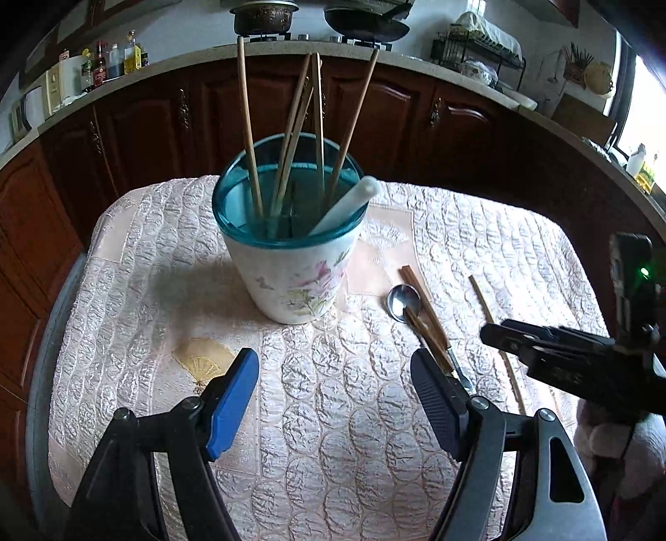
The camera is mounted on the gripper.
Prompt: Now determine: the surface at <396, 290> or the white spoon at <345, 204>, which is farther from the camera?
Response: The surface at <396, 290>.

Prompt: Work out how far the quilted tablecloth at <333, 436> is from the camera's viewpoint. Measure in cm. Round it. Say it as you would aloud.
Response: Eighteen centimetres.

Prompt: Distance of the quilted tablecloth at <333, 436> relative to the floral cup at <291, 266> (cm)? Round it. Say it as you would aloud.
Response: Fourteen centimetres.

Prompt: For my depth test, please say which of the surface at <455, 239> and the floral cup at <291, 266> is the farther object.
Response: The surface at <455, 239>.

Prompt: distance from camera to the surface at <308, 70> (cm)? Round it. Say it as you would aloud.
Response: Seventeen centimetres.

Prompt: Next, the distance between the white spoon at <345, 204> and the surface at <374, 467>. Measure in cm. Round it. Say it as you would aloud.
Response: Twenty centimetres.

Prompt: So how far away from us is the surface at <374, 467> in this picture (cm)? Round it. Say it as you would aloud.
Response: Seventeen centimetres.

